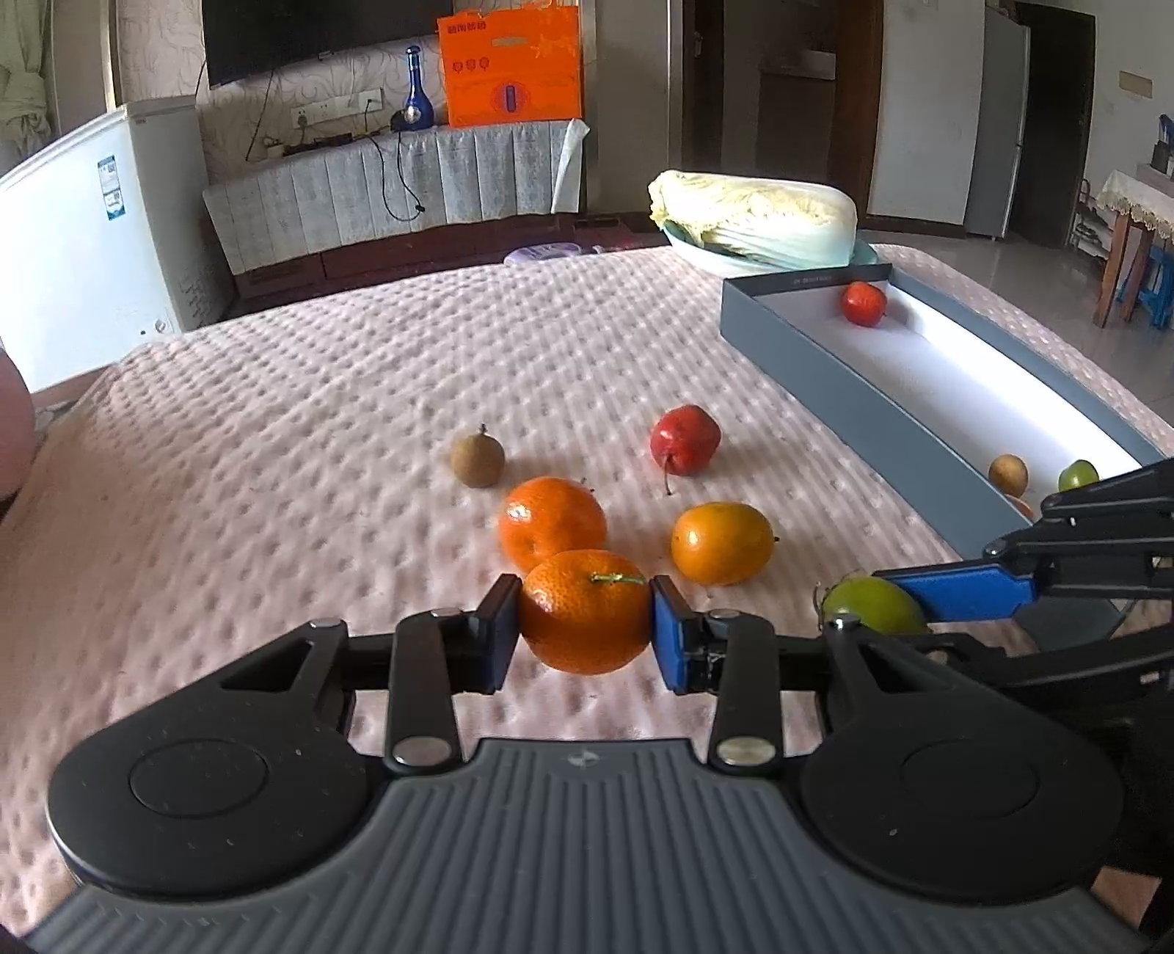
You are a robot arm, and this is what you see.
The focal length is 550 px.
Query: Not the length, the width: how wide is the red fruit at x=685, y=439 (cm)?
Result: Around 3.3cm across.
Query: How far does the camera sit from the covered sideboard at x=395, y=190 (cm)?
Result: Around 146.2cm.
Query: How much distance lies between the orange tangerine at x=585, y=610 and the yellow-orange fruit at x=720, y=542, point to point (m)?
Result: 0.074m
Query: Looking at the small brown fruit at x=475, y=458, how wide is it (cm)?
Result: Somewhere near 2.6cm.
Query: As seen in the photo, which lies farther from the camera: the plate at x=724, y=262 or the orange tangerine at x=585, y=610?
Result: The plate is farther.
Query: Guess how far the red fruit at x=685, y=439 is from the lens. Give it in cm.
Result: It's roughly 24.2cm from the lens.
